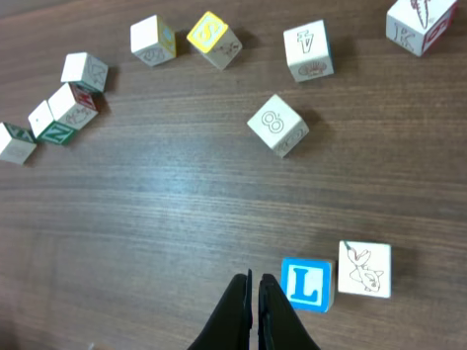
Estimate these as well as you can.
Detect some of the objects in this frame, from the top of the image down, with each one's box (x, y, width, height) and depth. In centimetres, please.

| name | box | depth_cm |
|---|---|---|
| white wooden block | [188, 11, 54, 59] | 26.2 |
| white wooden block | [130, 15, 46, 51] | 28.8 |
| white wooden block | [283, 20, 51, 62] | 23.0 |
| white wooden block | [61, 52, 48, 41] | 31.7 |
| white wooden block | [47, 83, 51, 47] | 31.0 |
| white wooden block | [248, 95, 61, 62] | 22.7 |
| white wooden block | [28, 101, 49, 44] | 31.9 |
| green letter block | [37, 122, 40, 23] | 33.1 |
| white wooden block | [338, 241, 53, 57] | 18.9 |
| white wooden block | [280, 258, 56, 54] | 19.8 |

